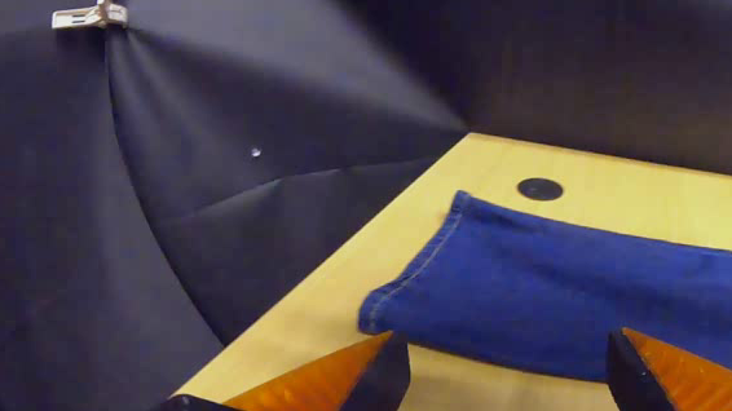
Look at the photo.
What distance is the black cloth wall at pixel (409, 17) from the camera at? 0.475 meters
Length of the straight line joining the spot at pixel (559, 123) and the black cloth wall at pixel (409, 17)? 0.263 meters
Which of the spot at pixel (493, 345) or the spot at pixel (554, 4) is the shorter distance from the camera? The spot at pixel (493, 345)
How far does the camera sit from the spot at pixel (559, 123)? 0.508 meters
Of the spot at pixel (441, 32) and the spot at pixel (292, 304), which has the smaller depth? The spot at pixel (292, 304)
